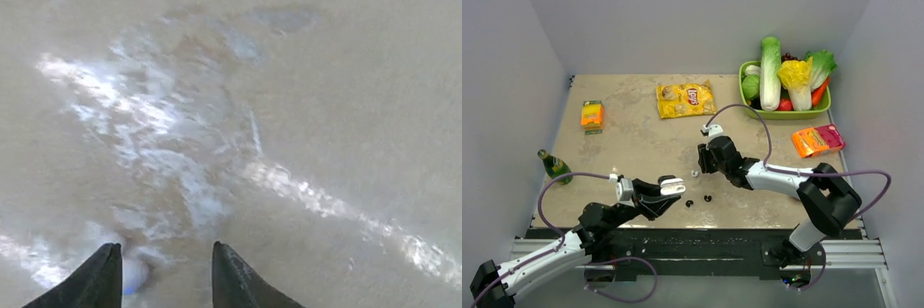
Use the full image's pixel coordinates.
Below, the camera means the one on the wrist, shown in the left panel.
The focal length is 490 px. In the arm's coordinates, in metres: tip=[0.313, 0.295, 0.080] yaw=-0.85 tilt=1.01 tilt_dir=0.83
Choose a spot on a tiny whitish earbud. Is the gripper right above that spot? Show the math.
Tiny whitish earbud: at (135, 278)
Where the gripper would land: (191, 255)
Error right in the picture ≈ -0.026 m
Error up in the picture ≈ -0.011 m
Picture right, in the arm's axes = (cos(yaw), sin(yaw)) = (cos(-0.85), sin(-0.85)) = (0.660, -0.751)
Picture up, in the arm's axes = (-sin(yaw), cos(yaw)) = (0.751, 0.660)
Move = error right · picture right + error up · picture up = -0.026 · (0.660, -0.751) + (-0.011) · (0.751, 0.660) = (-0.025, 0.012) m
New position = tip + move = (0.313, 0.295) + (-0.025, 0.012) = (0.288, 0.307) m
Length of the move = √((-0.025)² + 0.012²) = 0.028 m
Lined up (within 0.02 m)? 0.028 ≥ 0.02, so no
